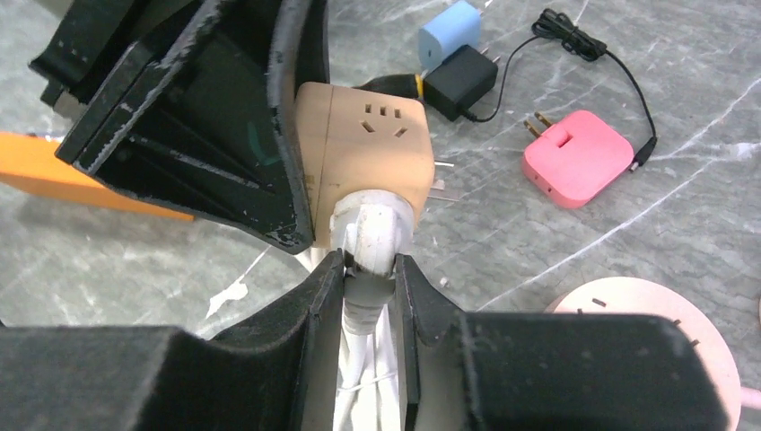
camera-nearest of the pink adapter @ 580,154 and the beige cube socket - the beige cube socket
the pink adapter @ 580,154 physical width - 2.6 in
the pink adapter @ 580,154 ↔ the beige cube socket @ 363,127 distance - 7.3 in
